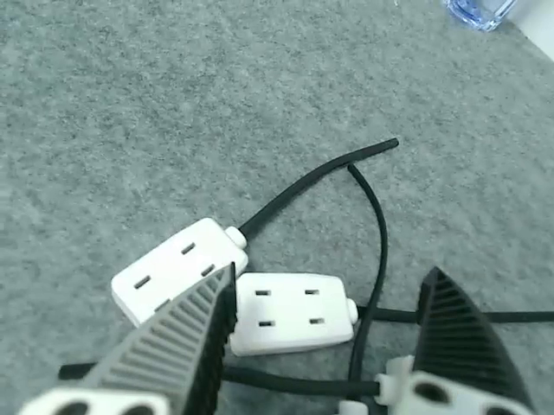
Which is nearer to us in this shot, pixel [306, 307] or pixel [531, 263]?
1. pixel [306, 307]
2. pixel [531, 263]
1
Not the pixel distance, the real one: how far is pixel [412, 277] from pixel [472, 270]?
1. 4.0 cm
2. 2.2 cm
1
Using depth, how far is pixel [519, 113] from pixel [48, 233]?
1. 32.7 cm
2. 23.1 cm
1
What depth would a depth sensor at the camera report for pixel [519, 113]?
1. 30.3 cm
2. 64.8 cm
1
